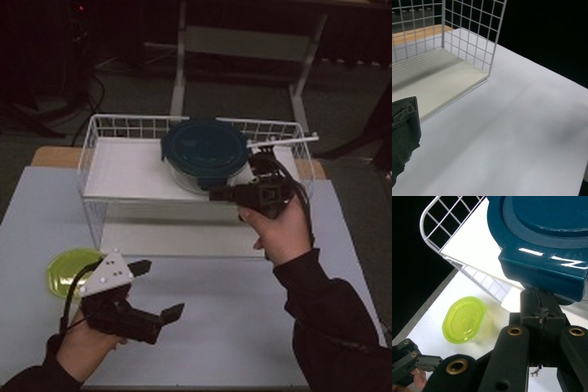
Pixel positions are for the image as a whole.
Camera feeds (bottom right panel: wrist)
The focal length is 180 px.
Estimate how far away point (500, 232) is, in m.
0.119
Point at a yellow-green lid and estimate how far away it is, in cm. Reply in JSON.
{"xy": [464, 319], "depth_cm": 37.8}
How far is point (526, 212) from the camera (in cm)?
11.4
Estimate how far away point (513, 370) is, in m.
0.053
